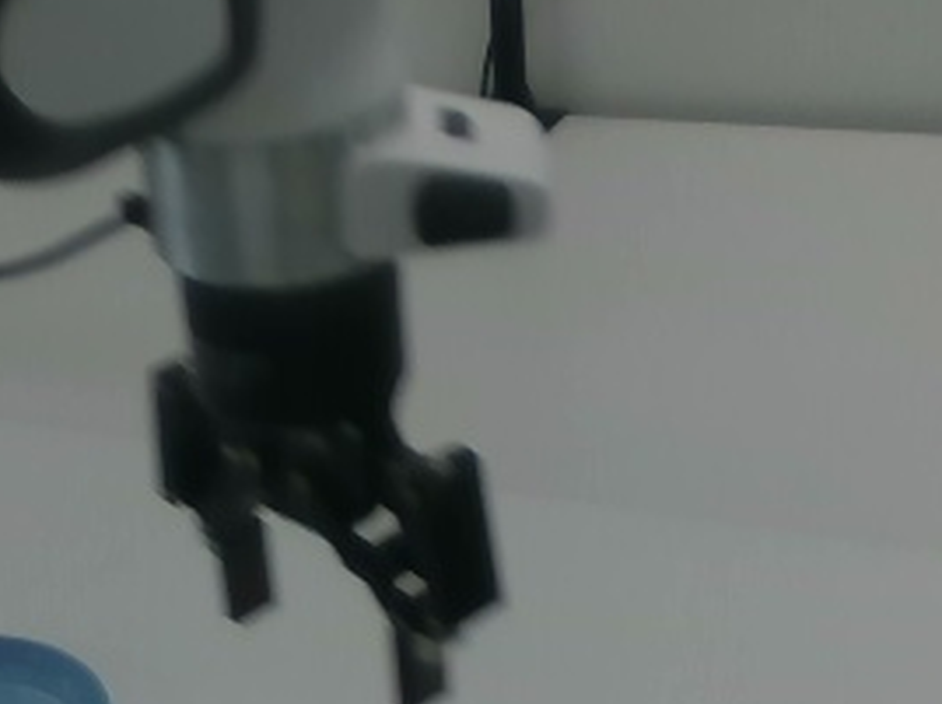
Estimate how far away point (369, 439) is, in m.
0.705
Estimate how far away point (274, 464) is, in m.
0.743
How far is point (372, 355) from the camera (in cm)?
69.3
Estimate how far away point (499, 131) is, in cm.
67.2
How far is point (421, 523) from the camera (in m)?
0.691
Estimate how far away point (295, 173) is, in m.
0.644
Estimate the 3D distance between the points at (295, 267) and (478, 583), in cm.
12.9
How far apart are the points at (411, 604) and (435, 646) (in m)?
0.023
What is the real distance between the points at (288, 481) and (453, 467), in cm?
6.2
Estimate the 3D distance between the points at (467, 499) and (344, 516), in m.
0.045
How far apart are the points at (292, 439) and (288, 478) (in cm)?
1.4
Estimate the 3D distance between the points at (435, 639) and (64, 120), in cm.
24.5
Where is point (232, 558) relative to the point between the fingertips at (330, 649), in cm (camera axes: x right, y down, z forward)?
-3.6, -3.4, 1.2
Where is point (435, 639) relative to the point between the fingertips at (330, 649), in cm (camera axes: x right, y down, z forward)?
3.3, -0.6, -5.1
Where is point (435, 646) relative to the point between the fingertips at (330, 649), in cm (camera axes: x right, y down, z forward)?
3.3, -0.3, -5.2
